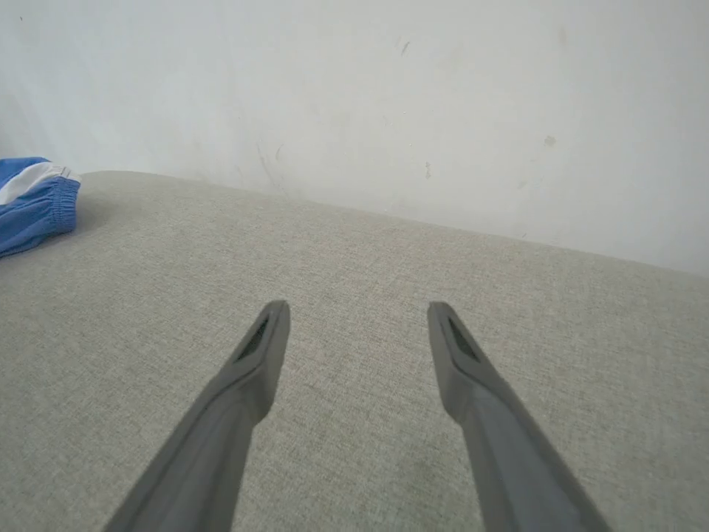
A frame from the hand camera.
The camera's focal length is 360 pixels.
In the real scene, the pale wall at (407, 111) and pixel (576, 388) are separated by three hundred thirty-three millimetres, point to point.
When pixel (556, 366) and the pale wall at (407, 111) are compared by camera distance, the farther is the pale wall at (407, 111).
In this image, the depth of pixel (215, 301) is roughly two hundred thirty-four millimetres.
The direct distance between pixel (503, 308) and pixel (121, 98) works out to seven hundred forty-one millimetres.
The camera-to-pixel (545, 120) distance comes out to three hundred forty-three millimetres.
